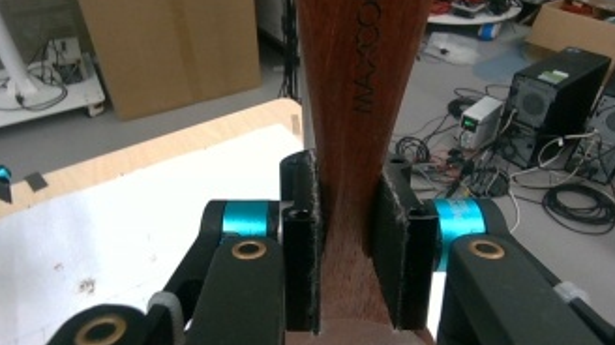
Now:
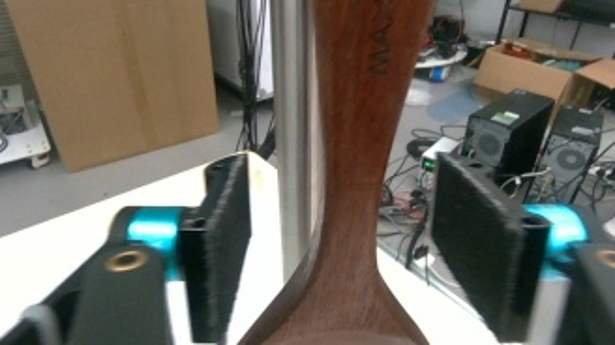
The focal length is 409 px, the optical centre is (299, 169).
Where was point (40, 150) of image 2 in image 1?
[96, 100]
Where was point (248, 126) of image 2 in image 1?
[289, 79]
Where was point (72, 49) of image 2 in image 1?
[123, 2]
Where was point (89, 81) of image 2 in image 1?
[139, 34]
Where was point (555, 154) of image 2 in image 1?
[605, 116]
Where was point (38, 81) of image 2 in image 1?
[93, 33]
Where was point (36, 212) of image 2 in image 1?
[94, 156]
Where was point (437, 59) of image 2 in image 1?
[488, 15]
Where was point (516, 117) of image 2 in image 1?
[565, 76]
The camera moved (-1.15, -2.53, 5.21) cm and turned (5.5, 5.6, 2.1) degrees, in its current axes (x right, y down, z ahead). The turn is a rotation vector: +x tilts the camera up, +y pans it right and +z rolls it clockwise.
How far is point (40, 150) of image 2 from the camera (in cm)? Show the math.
Match in image 1: (96, 100)
Lens distortion: small
With the camera's turn undone = (96, 100) rotated by (-5.5, -5.6, -2.1) degrees = (44, 146)
Parallax in x = 44 - 40 = 4 px, too small to triangulate
Depth: about 177.5 cm
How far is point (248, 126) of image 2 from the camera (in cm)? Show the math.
Match in image 1: (289, 79)
Lens distortion: small
With the camera's turn undone = (289, 79) rotated by (-5.5, -5.6, -2.1) degrees = (247, 120)
Parallax in y = 120 - 126 = -6 px, too small to triangulate
Depth: about 165.4 cm
